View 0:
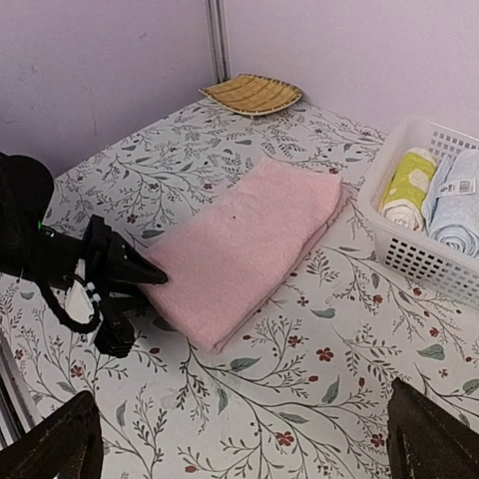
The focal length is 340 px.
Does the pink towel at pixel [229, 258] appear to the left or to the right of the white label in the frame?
left
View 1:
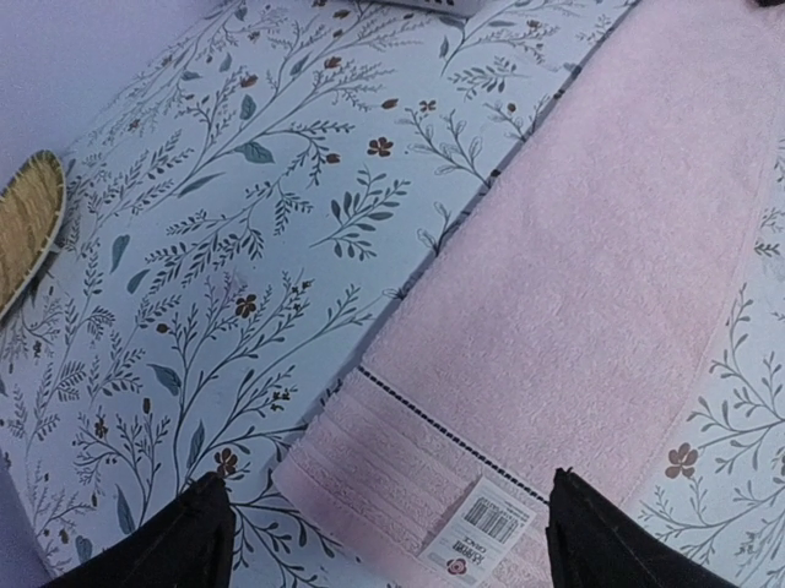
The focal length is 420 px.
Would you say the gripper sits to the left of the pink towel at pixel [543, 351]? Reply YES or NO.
YES
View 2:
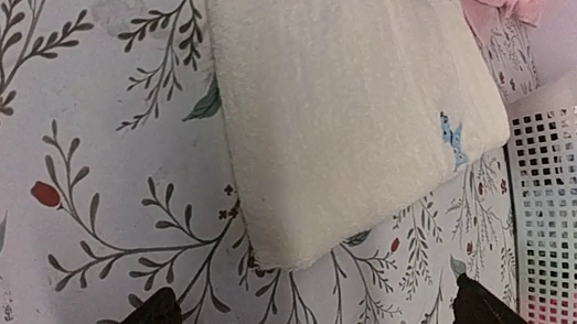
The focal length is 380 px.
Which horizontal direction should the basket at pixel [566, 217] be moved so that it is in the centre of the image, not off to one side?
left
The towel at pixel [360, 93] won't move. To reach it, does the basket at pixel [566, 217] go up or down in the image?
up
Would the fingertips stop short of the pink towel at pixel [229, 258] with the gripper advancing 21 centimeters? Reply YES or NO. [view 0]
YES
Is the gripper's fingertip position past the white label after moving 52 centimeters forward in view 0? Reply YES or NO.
YES
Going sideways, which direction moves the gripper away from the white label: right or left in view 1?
left
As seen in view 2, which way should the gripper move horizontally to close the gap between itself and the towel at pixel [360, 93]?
right
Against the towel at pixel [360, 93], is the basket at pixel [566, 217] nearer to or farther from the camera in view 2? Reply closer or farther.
farther
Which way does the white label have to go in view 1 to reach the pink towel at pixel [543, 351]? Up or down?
up
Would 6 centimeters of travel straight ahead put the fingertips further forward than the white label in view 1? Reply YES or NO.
YES
